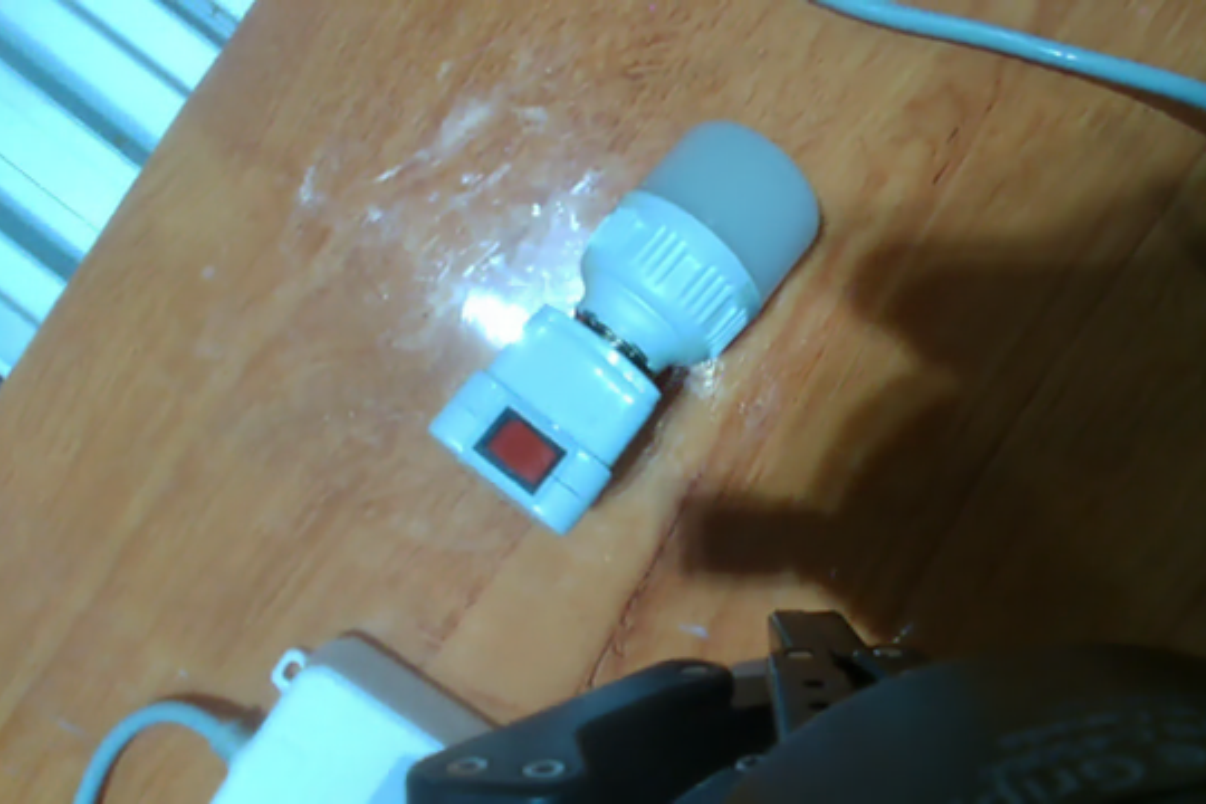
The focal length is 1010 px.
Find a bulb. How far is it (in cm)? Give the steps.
Position in the image: (706, 233)
Edges: (496, 483), (780, 150)
Size in pixels = √((780 − 496)² + (483 − 150)²) = 438 px
Real size ≈ 11.5 cm
Depth = focal length × real size / size in pixels = 1010 × 11.5 / 438 = 26.5 cm
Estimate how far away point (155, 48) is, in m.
0.317
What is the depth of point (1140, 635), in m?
0.317
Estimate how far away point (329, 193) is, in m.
0.317
